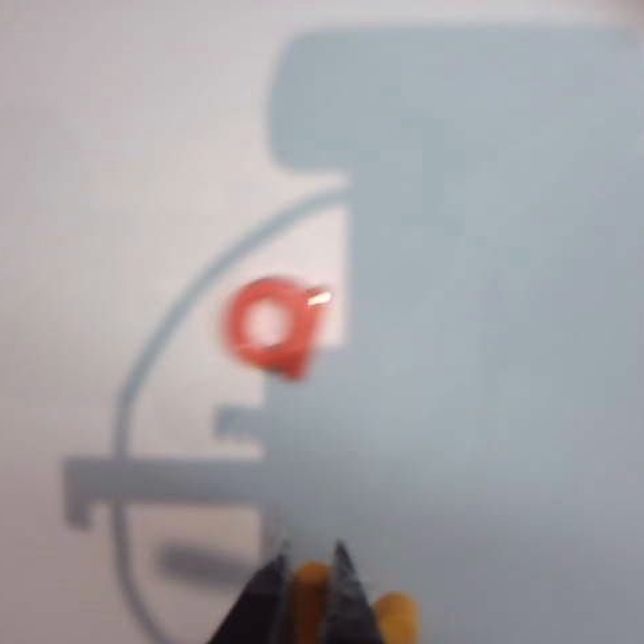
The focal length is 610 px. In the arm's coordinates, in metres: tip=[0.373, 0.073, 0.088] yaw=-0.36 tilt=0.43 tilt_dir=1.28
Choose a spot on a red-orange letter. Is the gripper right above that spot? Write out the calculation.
Red-orange letter: pixel (275, 326)
Where the gripper would land: (340, 445)
Error right in the image ~ -0.014 m
Error up in the image ~ 0.030 m
Image right, in the arm's axes = (cos(yaw), sin(yaw)) = (cos(-0.36), sin(-0.36)) = (0.936, -0.352)
Image up, in the arm's axes = (-sin(yaw), cos(yaw)) = (0.352, 0.936)
Move = error right * image right + error up * image up = -0.014 * (0.936, -0.352) + 0.030 * (0.352, 0.936) = (-0.003, 0.033) m
New position = tip + move = (0.373, 0.073) + (-0.003, 0.033) = (0.370, 0.106) m
Distance to move = sqrt((-0.003)**2 + 0.033**2) = 0.033 m
Lined up (within 0.02 m)? 0.033 >= 0.02, so no
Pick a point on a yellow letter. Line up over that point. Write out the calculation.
Yellow letter: pixel (311, 591)
Where the gripper would land: (340, 445)
Error right in the image ~ 0.000 m
Error up in the image ~ -0.006 m
Image right, in the arm's axes = (cos(yaw), sin(yaw)) = (cos(-0.36), sin(-0.36)) = (0.936, -0.352)
Image up, in the arm's axes = (-sin(yaw), cos(yaw)) = (0.352, 0.936)
Move = error right * image right + error up * image up = 0.000 * (0.936, -0.352) + (-0.006) * (0.352, 0.936) = (-0.002, -0.006) m
New position = tip + move = (0.373, 0.073) + (-0.002, -0.006) = (0.371, 0.067) m
Distance to move = sqrt((-0.002)**2 + (-0.006)**2) = 0.006 m
Lined up before the move (within 0.02 m)? 0.006 < 0.02, so yes
